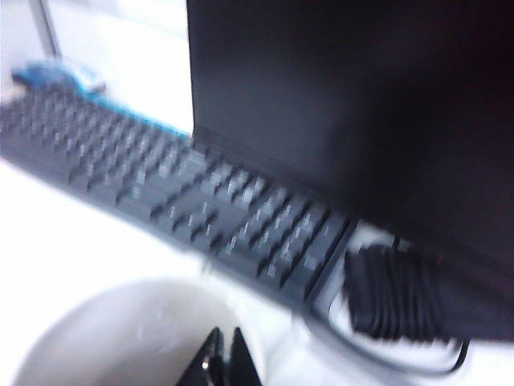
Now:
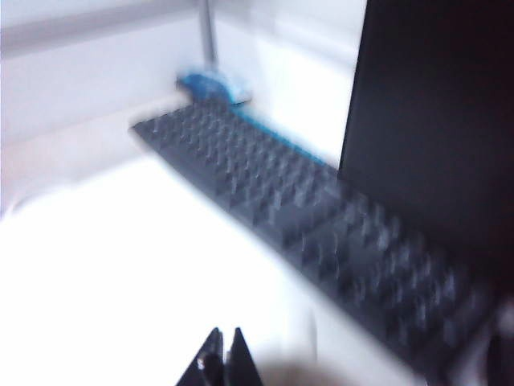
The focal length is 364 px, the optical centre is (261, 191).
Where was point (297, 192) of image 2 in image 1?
[161, 165]
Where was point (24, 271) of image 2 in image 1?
out of view
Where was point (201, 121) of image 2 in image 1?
[44, 109]
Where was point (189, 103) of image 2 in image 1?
[28, 94]
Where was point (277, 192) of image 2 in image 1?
[139, 168]
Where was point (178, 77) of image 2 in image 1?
[14, 72]
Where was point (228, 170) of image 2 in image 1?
[81, 154]
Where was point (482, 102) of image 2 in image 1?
[291, 33]
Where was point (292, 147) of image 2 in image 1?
[152, 125]
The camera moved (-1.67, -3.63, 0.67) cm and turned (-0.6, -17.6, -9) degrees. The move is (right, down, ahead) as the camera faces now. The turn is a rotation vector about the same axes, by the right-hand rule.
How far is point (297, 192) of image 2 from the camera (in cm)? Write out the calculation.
Same point in image 1: (161, 165)
Lens distortion: small
Without the rotation = (161, 165) rotated by (0.6, 17.6, 9) degrees = (280, 156)
Disparity in y = 156 - 192 = -36 px
Pixels from centre = 156 - 191 = -35 px
Depth = (focal length · move down - pixels from centre · move ahead) / disparity = (364 · (-3.63) - (-35) · 0.67) / (-36) = (-1321.32 - (-23.45)) / (-36) = -1297.87 / (-36) = 36.1 cm
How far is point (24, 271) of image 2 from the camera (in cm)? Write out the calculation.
Same point in image 1: out of view, so can't triangulate
Depth by eye ≈ 32.7 cm
